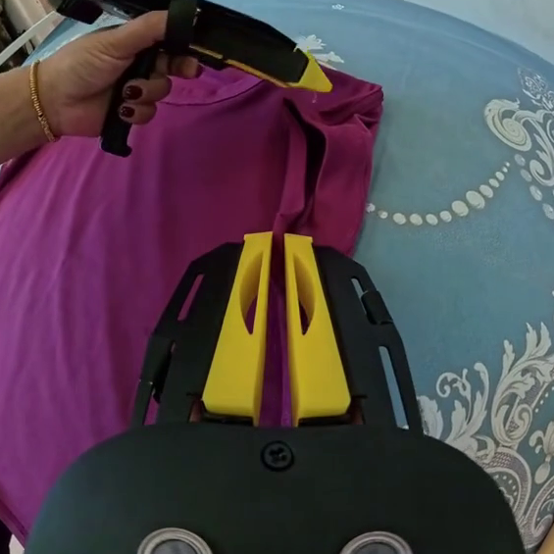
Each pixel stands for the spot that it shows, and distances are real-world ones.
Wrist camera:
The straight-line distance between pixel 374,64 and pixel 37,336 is 0.52 m.
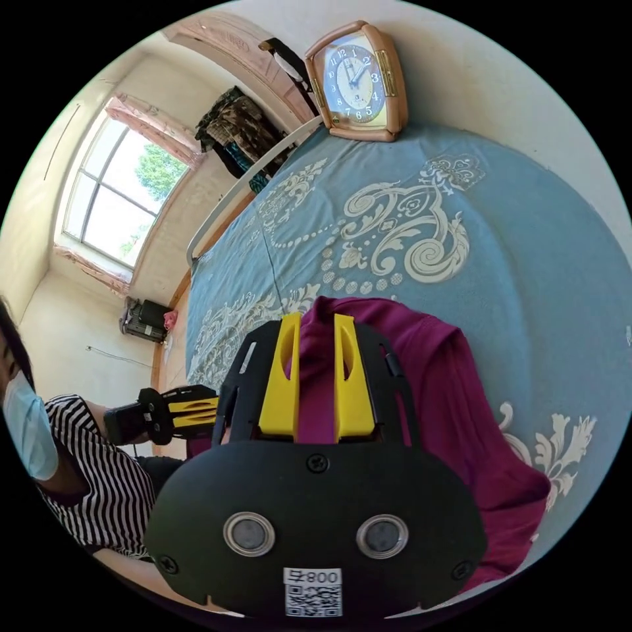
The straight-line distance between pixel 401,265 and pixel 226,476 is 0.30 m.
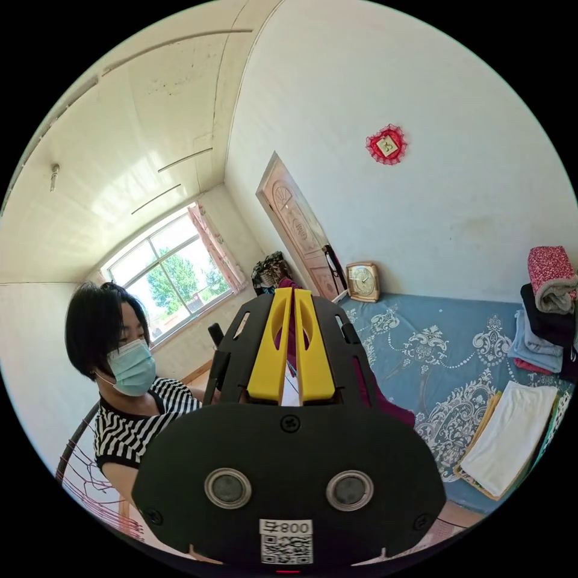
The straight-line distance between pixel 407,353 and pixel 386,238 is 0.87 m.
